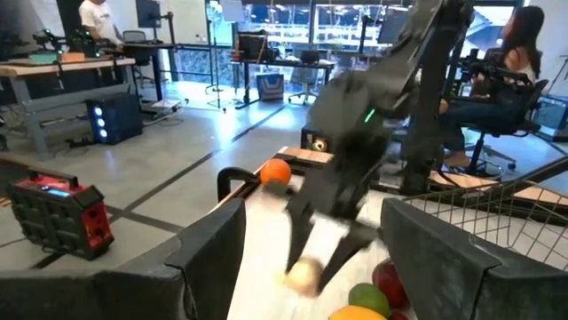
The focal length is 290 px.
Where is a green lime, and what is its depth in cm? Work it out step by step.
Position in the image: (367, 297)
Edges: (350, 290), (388, 303)
Size in the image = √((388 − 350)² + (303 − 290)²) = 40 px
Physical size ≈ 4.9 cm
Distance = focal length × physical size ÷ size in the image = 290 × 4.9 ÷ 40 = 35.5 cm
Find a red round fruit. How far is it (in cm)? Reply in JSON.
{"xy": [385, 276], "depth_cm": 38.5}
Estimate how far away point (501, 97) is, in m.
1.766
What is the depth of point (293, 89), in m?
5.052
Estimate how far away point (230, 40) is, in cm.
456.8
